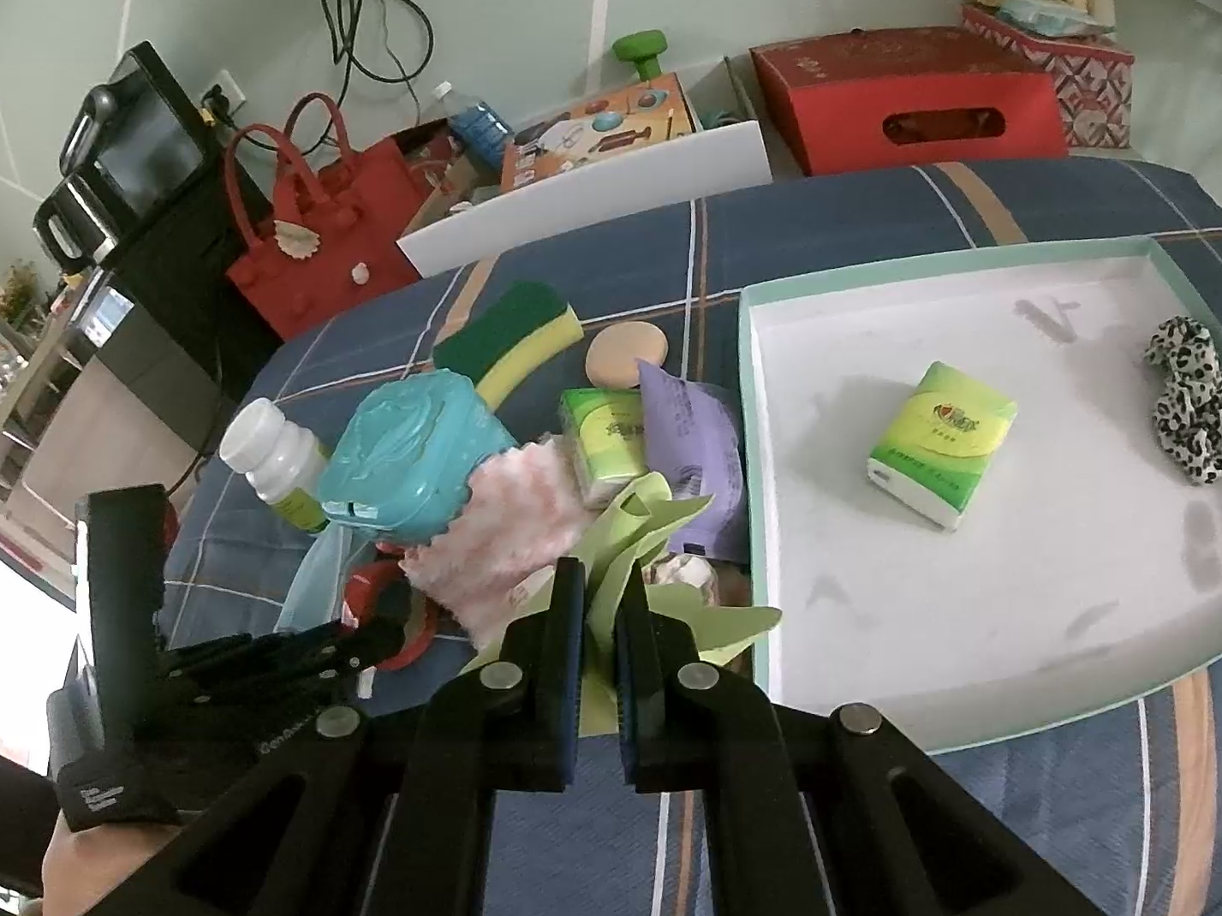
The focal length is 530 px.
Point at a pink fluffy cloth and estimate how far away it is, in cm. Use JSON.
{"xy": [521, 516], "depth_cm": 22.7}
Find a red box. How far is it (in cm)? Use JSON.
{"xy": [892, 95], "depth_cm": 37.8}
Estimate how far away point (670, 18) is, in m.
0.551
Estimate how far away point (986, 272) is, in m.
0.228
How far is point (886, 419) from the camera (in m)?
0.222
